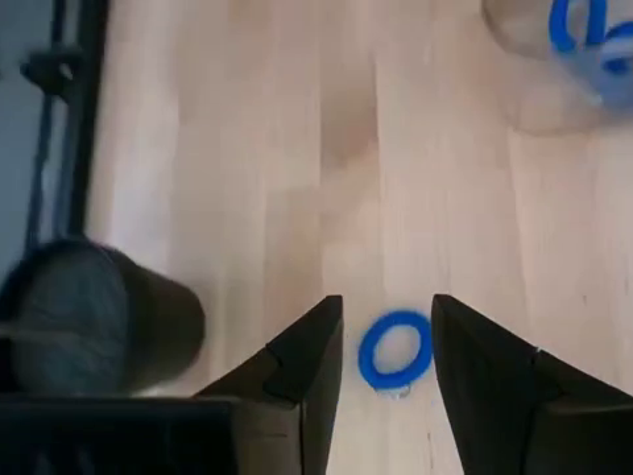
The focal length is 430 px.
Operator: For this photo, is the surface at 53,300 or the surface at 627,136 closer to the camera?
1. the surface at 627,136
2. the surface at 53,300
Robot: 1.
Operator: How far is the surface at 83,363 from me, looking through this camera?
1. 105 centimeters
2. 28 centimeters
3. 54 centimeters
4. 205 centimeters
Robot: 2.
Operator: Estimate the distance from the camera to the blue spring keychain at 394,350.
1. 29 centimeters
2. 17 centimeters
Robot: 1.
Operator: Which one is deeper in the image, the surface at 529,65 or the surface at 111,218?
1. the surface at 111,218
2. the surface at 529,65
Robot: 1.
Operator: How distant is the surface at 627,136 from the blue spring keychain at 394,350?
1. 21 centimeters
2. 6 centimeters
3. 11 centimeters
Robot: 1.
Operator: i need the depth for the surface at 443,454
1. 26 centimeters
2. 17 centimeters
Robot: 1.
